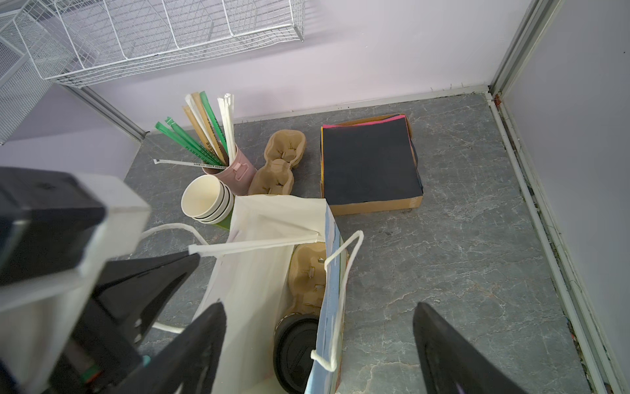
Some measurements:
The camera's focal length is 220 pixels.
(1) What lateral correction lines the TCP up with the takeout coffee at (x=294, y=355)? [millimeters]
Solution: Left: 30 mm
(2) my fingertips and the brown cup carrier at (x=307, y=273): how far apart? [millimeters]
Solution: ~380 mm
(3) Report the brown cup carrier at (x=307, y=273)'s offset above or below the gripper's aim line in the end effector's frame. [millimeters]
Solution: Down: 262 mm
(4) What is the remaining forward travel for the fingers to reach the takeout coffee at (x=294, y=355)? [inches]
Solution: ~4.2 in
